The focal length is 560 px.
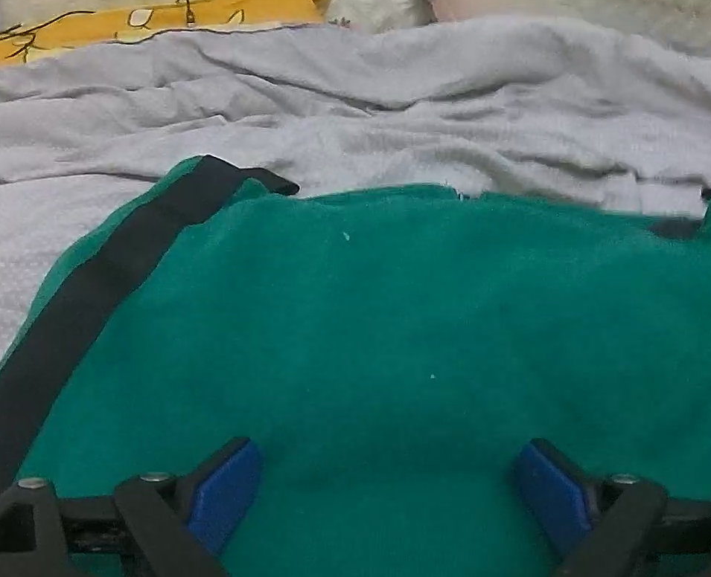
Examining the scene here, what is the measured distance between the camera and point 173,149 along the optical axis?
47.7cm

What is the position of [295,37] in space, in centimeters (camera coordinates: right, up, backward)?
(-7.4, 29.6, -61.1)

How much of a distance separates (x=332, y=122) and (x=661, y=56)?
48.2 centimetres

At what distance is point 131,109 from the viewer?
21.67 inches

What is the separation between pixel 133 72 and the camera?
0.57 metres

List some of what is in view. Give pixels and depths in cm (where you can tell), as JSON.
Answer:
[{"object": "green garment", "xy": [430, 329]}, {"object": "yellow pillow", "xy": [132, 21], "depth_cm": 73.1}]

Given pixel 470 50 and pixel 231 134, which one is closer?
pixel 231 134

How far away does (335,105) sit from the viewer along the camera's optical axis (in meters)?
0.57

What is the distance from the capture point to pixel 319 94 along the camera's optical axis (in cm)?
59.5

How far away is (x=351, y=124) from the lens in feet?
1.64

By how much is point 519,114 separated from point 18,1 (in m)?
0.87

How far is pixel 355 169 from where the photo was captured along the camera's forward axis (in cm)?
43.0

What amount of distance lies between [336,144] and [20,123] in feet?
1.11

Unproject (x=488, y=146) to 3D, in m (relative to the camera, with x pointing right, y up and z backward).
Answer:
(0.109, 0.119, -0.447)

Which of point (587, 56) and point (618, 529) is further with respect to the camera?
point (587, 56)

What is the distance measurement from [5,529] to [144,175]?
399 millimetres

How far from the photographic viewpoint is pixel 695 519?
0.258ft

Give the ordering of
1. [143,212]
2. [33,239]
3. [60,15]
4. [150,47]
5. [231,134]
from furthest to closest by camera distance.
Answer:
[60,15], [150,47], [231,134], [33,239], [143,212]
